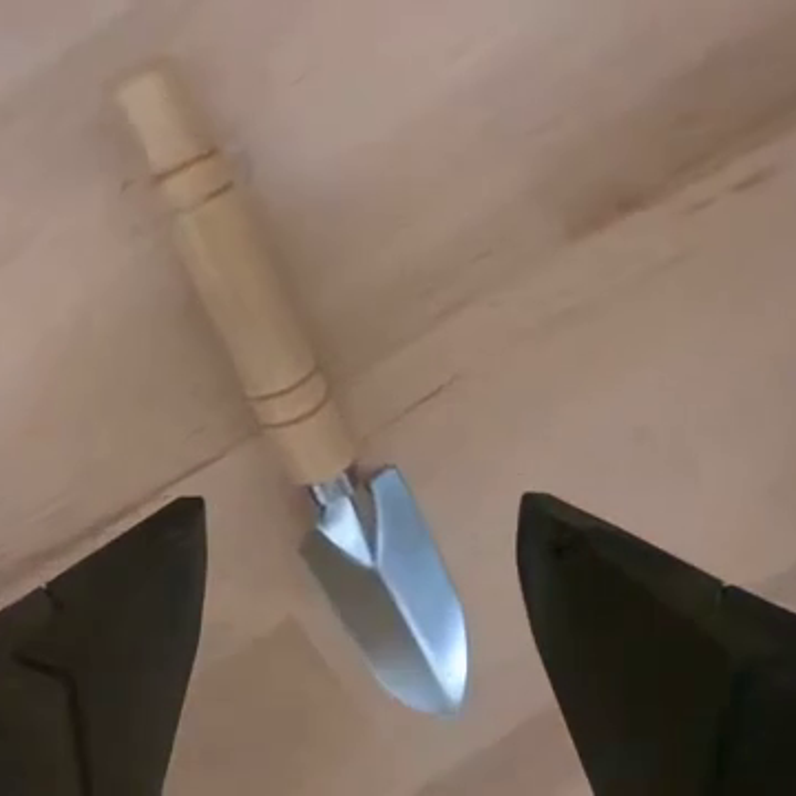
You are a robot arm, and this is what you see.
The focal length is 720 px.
Operator: how long is the pale turned wooden tool handle at (224, 246) actually, not in the image
Reply in plain English.
Robot: About 9.4 centimeters, I think.
Operator: How wide is the pale turned wooden tool handle at (224, 246), so I know how far to open the claw? Reply in plain English.
Robot: Approximately 1.6 centimeters.
Operator: What distance separates the trowel at (372, 551) from the camera? Reply in plain English.
Robot: Close to 17.8 centimeters.
